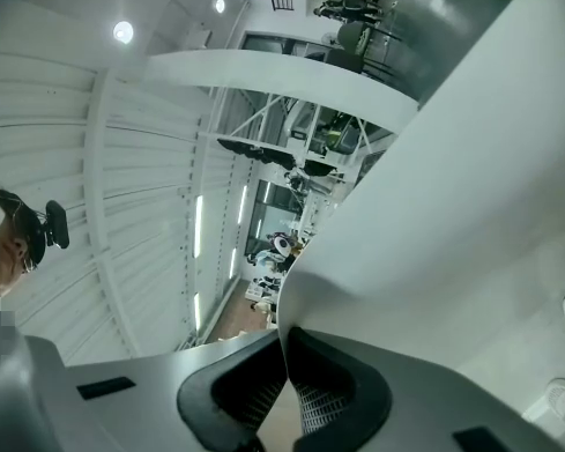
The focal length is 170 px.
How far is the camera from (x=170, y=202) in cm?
265.6

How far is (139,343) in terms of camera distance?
7.093 feet

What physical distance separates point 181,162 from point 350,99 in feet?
8.792

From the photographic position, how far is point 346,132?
1332mm

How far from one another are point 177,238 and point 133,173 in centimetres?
158.3

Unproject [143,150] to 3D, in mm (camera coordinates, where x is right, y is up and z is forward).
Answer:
(-1740, 986, 1833)

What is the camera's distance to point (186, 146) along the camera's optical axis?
2.645 meters

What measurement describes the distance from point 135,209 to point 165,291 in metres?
1.819

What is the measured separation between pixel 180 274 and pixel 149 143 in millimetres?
2645

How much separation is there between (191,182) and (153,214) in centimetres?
103.4

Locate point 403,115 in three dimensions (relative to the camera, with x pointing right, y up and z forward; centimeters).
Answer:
(81.9, 78.7, 96.9)

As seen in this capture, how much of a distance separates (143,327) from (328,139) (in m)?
3.889

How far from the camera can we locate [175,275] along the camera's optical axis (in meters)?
3.178

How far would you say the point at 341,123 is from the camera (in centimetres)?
136.3

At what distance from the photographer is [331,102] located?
3.762 ft

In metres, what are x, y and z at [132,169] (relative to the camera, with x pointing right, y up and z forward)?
(-1.811, 0.728, 1.736)

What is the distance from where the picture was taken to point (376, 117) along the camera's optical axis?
111.5 centimetres

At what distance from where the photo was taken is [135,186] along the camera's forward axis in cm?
186.9
